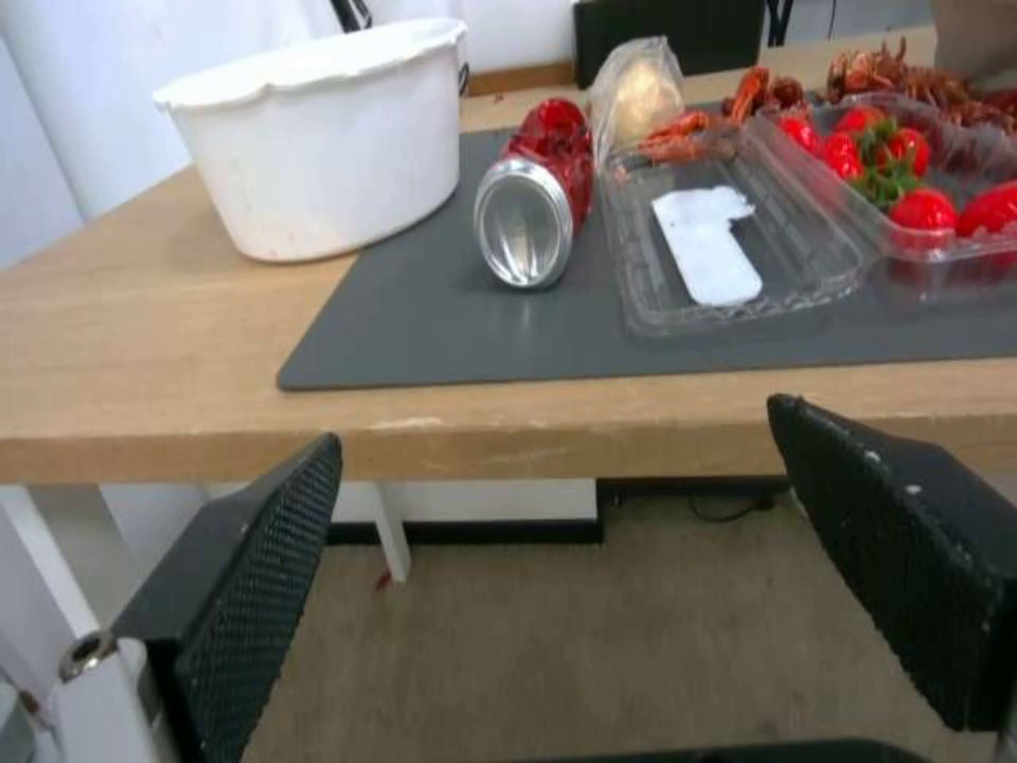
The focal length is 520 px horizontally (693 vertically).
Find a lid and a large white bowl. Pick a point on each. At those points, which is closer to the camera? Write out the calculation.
Lid: pixel (520, 213), depth ~ 27.7 cm
Large white bowl: pixel (323, 141), depth ~ 33.1 cm
Comparison: 27.7 < 33.1
Closer: lid
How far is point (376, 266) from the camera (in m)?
0.36
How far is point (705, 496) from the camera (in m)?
1.21
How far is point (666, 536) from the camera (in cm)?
113.5
